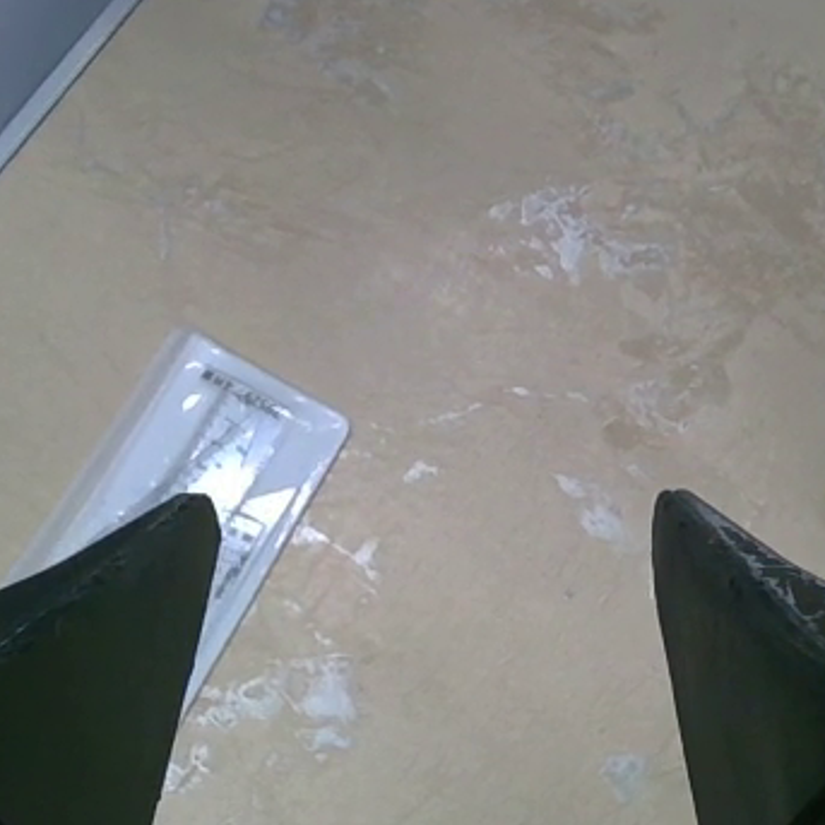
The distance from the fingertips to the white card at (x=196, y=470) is 23 cm.
